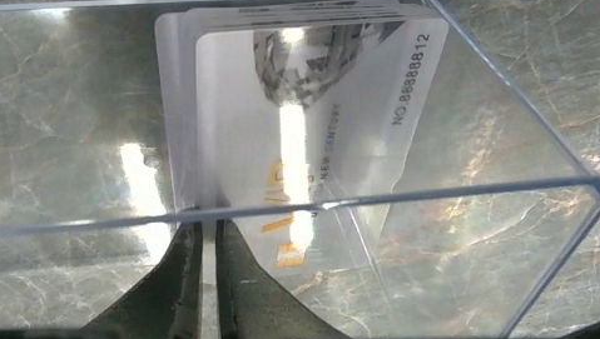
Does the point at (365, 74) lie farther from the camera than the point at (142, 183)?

no

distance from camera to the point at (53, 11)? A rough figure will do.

In camera coordinates, the point at (53, 11) has a depth of 11 cm.

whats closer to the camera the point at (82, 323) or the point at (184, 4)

Measured from the camera, the closer of the point at (82, 323) and the point at (184, 4) is the point at (184, 4).

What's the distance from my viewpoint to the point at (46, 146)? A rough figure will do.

The range from the camera to the point at (46, 146) is 13 cm.

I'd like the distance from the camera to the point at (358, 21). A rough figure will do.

Along the camera's viewing axis, the point at (358, 21) is 11 cm out.

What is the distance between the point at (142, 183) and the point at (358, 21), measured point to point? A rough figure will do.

The real-world distance between the point at (142, 183) and the point at (358, 21) is approximately 7 cm.

